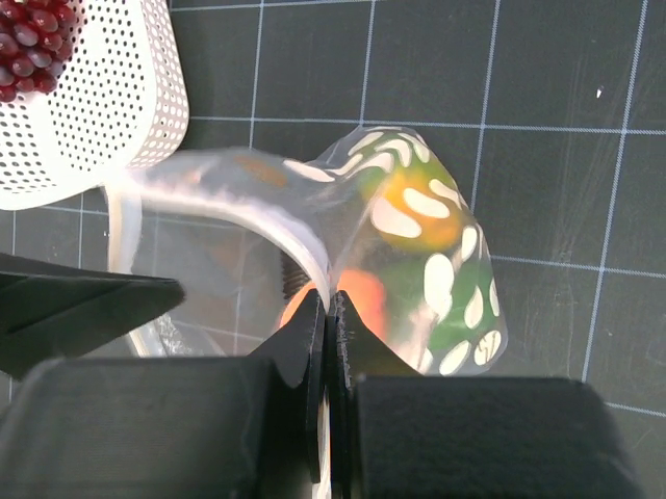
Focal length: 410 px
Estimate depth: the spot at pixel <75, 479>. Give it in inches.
Approximately 1.1in.
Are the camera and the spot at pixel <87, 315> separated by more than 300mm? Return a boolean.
False
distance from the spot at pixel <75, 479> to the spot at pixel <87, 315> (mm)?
Approximately 166mm.
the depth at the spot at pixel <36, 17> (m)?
Approximately 0.398m.
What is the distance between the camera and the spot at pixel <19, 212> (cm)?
Approximately 48.8cm.
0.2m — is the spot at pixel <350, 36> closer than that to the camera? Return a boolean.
False
